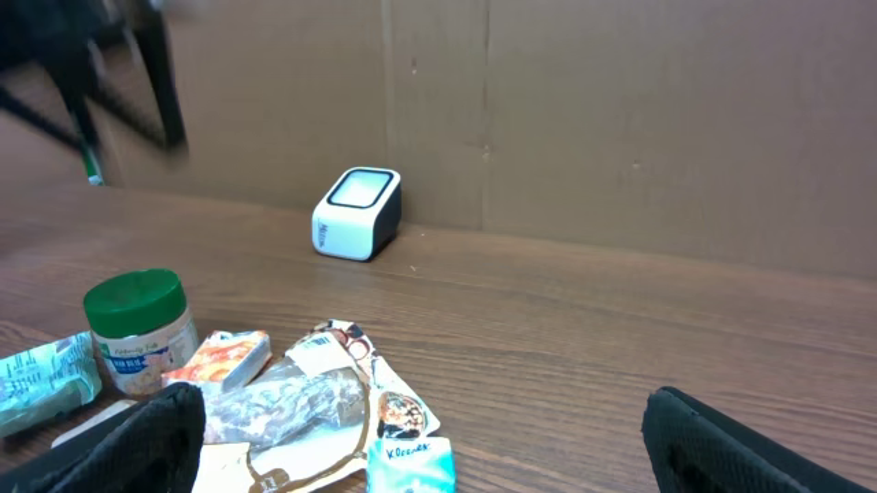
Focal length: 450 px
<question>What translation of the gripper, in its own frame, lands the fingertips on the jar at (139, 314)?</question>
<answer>The TCP reaches the jar at (139, 314) after a tool-frame translation of 8.7 inches to the left, 4.4 inches down and 8.0 inches forward.</answer>
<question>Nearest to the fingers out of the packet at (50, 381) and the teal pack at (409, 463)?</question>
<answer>It's the teal pack.</answer>
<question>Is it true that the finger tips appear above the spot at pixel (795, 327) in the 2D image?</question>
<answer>No.</answer>
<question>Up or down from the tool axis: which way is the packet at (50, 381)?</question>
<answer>In the gripper's frame, pointing straight at the packet at (50, 381) requires the gripper to move down.</answer>
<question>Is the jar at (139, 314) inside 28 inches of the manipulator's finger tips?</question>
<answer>yes</answer>
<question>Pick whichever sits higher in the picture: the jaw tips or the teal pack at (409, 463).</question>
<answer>In the picture, the jaw tips appear higher than the teal pack at (409, 463).</answer>
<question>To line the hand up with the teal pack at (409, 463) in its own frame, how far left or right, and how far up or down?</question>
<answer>It's 0.6 inches to the left and 6.3 inches down.</answer>
